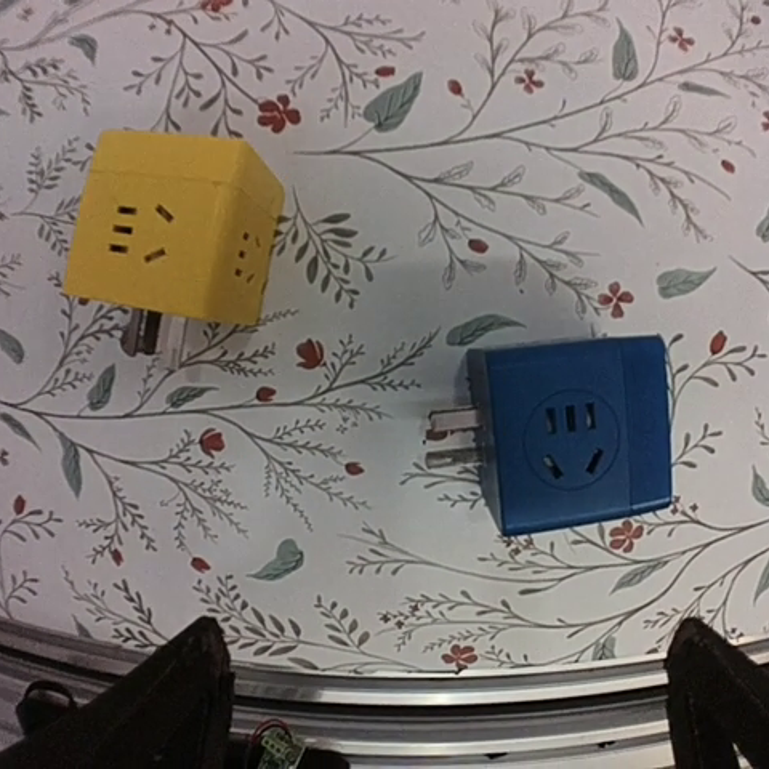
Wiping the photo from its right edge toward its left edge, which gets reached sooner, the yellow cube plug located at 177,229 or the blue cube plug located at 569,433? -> The blue cube plug.
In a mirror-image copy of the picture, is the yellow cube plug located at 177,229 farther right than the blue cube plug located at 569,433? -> Yes.
